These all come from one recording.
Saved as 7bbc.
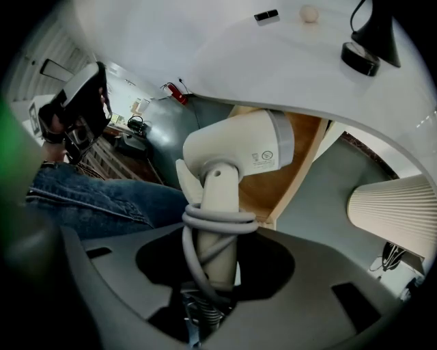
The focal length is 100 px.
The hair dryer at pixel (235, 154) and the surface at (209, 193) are 0.046m apart.
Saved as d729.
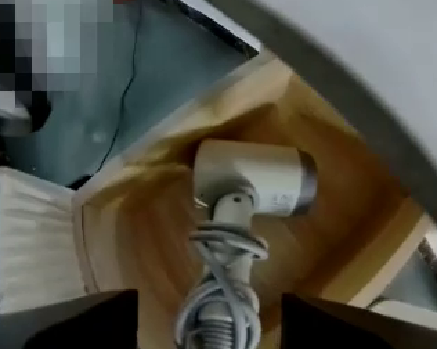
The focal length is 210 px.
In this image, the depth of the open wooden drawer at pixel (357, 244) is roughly 0.203m.
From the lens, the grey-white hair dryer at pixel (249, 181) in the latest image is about 0.187m away.
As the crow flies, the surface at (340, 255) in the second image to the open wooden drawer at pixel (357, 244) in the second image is 0.023m.
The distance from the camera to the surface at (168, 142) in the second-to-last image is 1.665m.
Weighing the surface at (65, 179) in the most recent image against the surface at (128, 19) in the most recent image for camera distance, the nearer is the surface at (65, 179) in the most recent image.
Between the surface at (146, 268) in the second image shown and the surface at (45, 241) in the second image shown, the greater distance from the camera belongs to the surface at (146, 268) in the second image shown.
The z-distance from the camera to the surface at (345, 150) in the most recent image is 0.243m.
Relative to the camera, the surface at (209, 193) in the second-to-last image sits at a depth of 0.090m.
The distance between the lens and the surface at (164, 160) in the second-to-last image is 1.633m.
